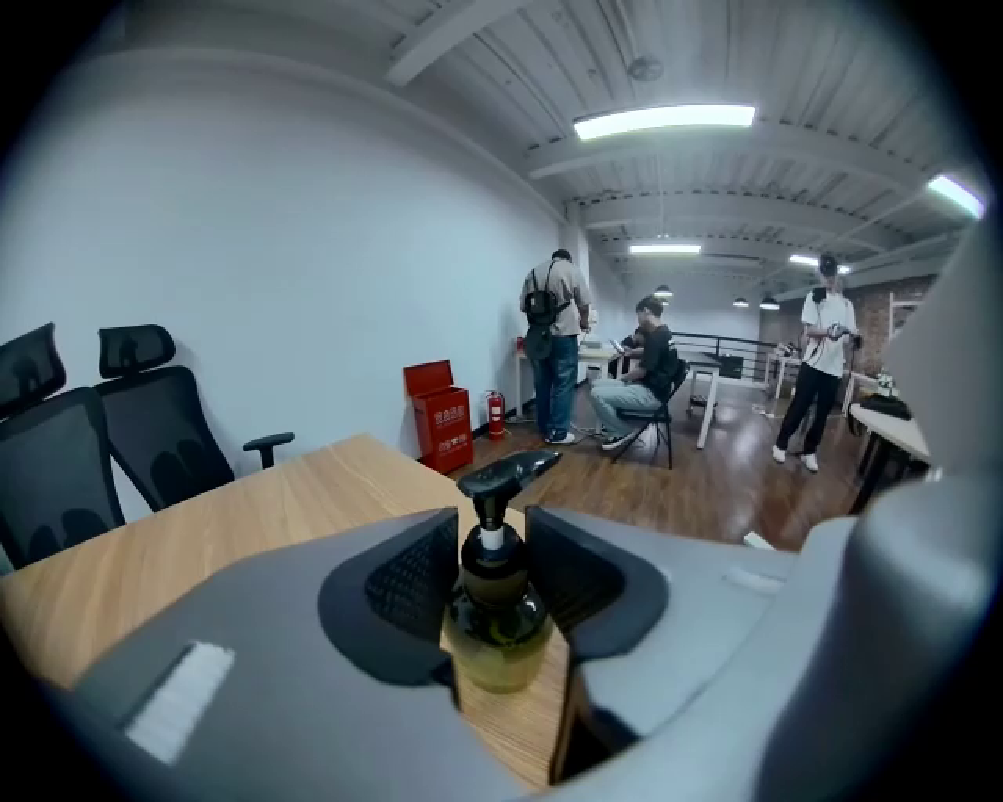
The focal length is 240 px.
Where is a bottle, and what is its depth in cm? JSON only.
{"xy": [499, 589], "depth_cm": 8.9}
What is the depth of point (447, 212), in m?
1.28
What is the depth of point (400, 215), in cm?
104.0
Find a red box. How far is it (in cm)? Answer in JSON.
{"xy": [441, 404], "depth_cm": 131.5}
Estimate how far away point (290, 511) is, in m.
0.25
